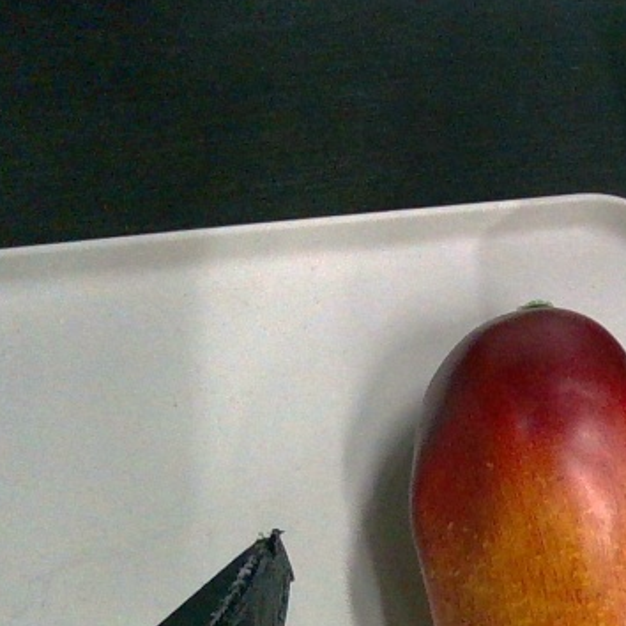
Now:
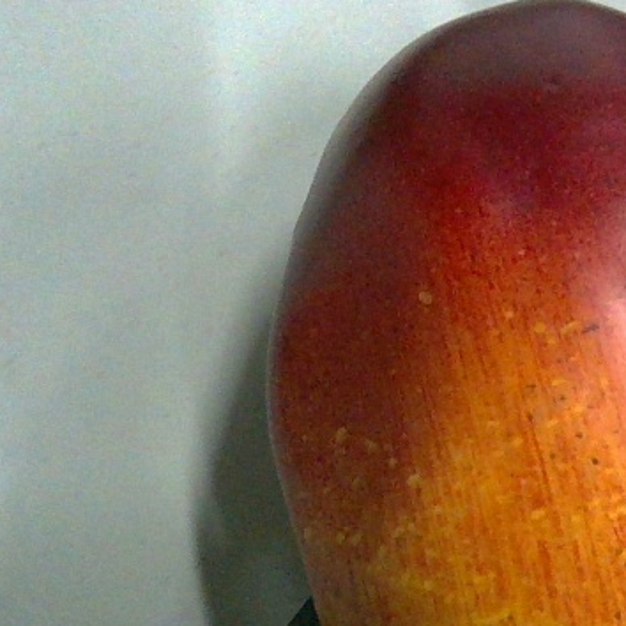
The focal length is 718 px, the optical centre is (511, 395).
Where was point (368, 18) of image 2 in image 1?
[405, 322]
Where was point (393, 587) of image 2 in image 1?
moved
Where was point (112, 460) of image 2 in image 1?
hidden
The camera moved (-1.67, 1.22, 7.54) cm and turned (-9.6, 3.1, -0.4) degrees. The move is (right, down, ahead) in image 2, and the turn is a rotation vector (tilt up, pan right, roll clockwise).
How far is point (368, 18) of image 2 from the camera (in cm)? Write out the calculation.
Match in image 1: (405, 322)
Lens distortion: small
Corrected for the turn = (405, 322) rotated by (9.6, -3.1, 0.4) degrees = (362, 195)
Shift in y = 195 - 18 = 177 px
Pixels from centre = 195 - 395 = -200 px
Depth = (focal length × move down - pixels from centre × move ahead) / shift = (718 × 1.22 - (-200) × 7.54) / 177 = (875.96 - (-1508)) / 177 = 2383.96 / 177 = 13.5 cm
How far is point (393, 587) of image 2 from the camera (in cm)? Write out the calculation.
Match in image 1: it moved, so can't triangulate
Depth by eye ≈ 6.2 cm
